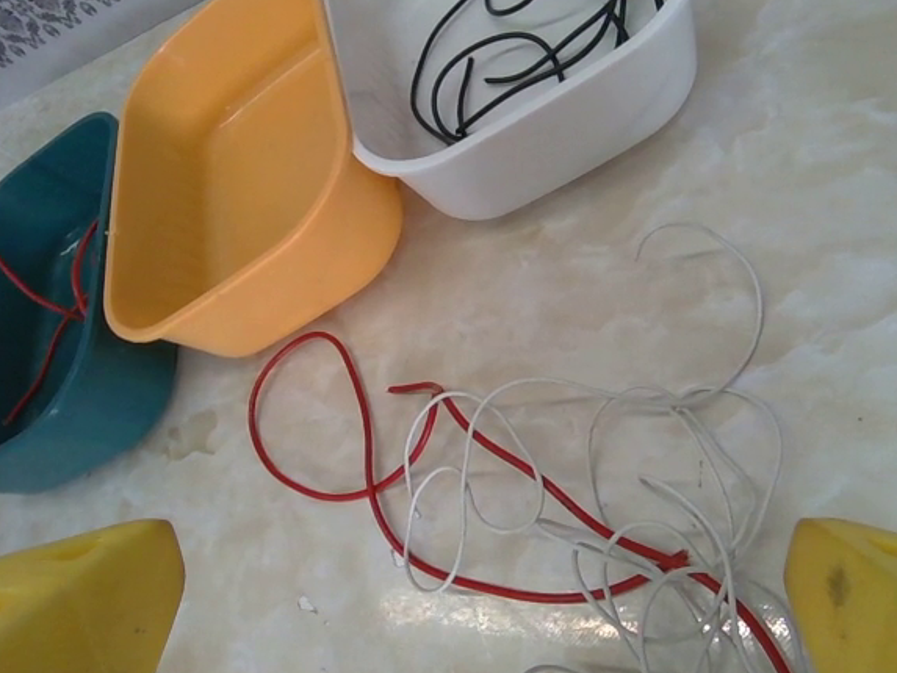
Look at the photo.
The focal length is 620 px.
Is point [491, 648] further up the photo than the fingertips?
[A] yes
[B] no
[B] no
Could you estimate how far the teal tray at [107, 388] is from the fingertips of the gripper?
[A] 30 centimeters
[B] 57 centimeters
[A] 30 centimeters
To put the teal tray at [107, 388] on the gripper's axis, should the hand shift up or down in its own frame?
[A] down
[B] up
[A] down
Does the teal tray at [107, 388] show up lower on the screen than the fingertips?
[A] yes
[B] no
[B] no
